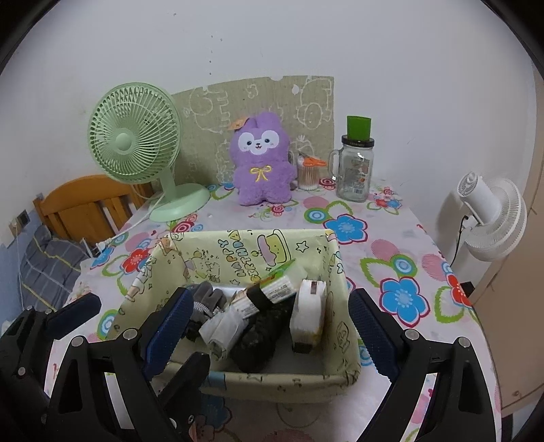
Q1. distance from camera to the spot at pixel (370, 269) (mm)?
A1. 286

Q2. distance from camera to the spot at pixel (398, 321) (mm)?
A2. 210

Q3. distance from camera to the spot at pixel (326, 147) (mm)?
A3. 509

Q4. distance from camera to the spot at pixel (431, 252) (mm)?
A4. 294

